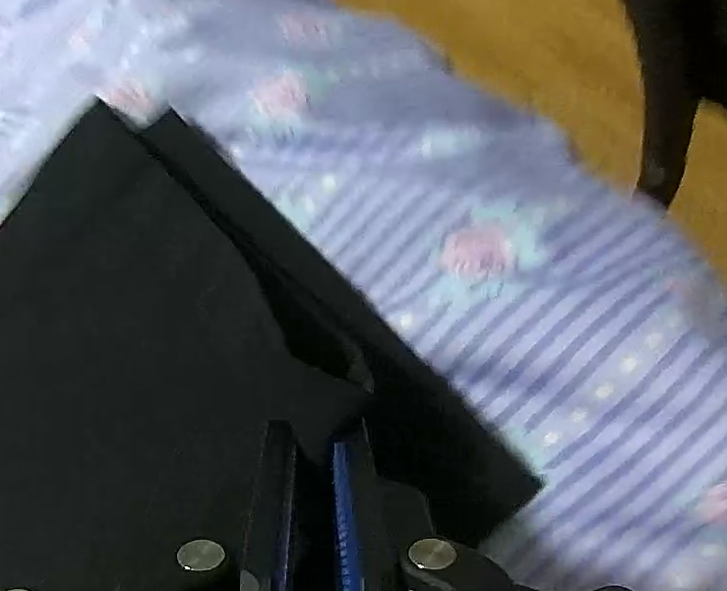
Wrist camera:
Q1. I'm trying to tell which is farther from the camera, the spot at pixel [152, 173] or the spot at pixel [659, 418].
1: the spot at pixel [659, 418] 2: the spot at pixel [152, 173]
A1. 2

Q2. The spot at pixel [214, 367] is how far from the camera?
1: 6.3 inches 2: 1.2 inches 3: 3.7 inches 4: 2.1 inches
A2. 1

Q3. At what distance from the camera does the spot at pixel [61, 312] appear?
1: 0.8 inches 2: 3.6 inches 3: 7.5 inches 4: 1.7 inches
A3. 3

